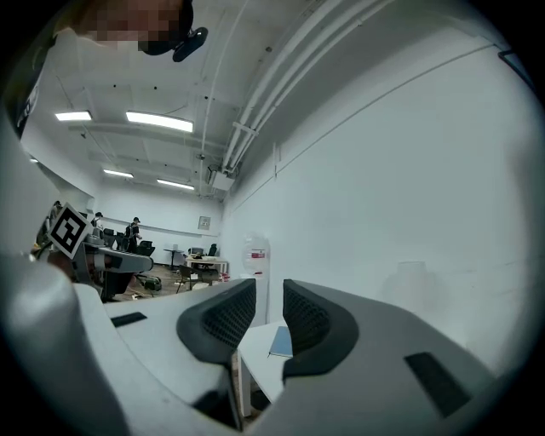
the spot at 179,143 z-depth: 264cm
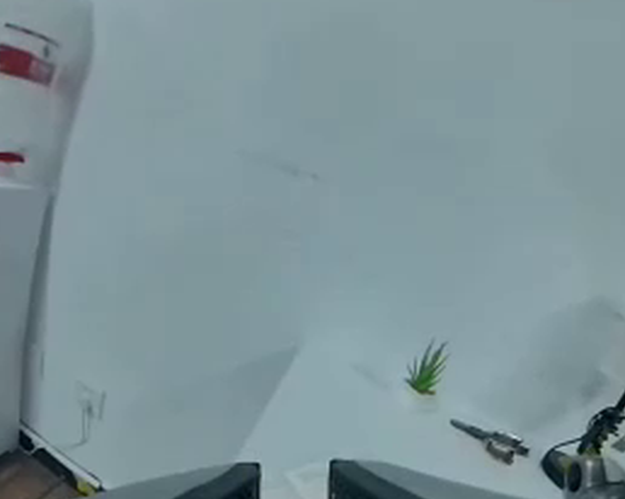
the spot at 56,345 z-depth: 83cm
